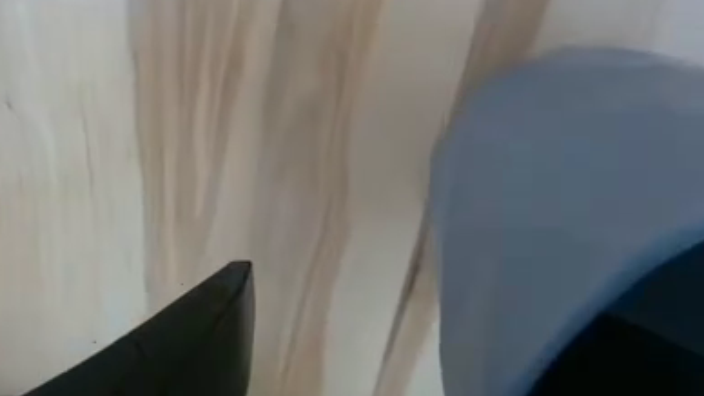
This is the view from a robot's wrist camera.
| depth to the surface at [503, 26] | 147 mm |
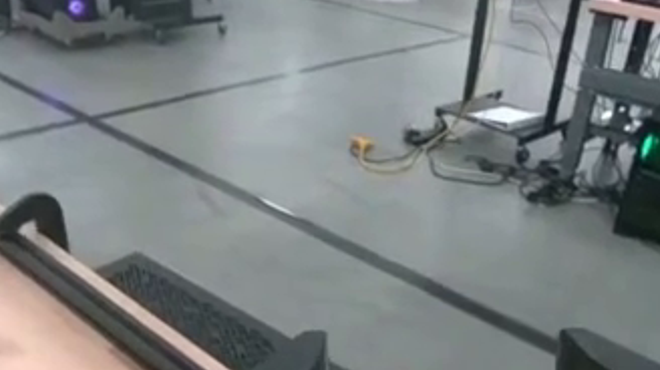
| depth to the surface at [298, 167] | 3024 mm |
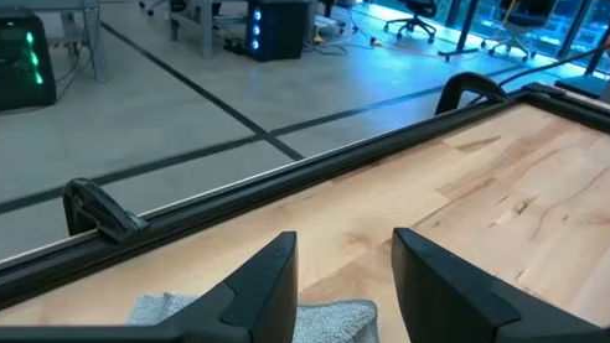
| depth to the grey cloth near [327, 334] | 232 mm |
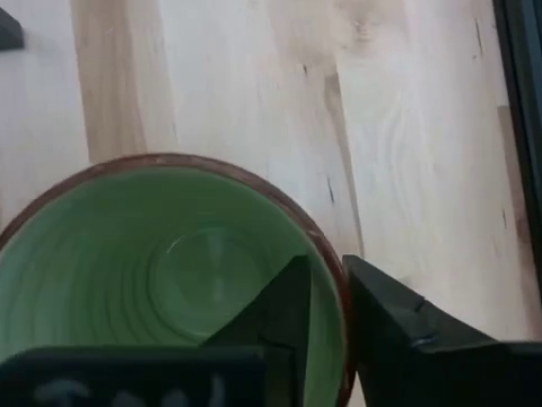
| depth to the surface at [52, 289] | 108 mm |
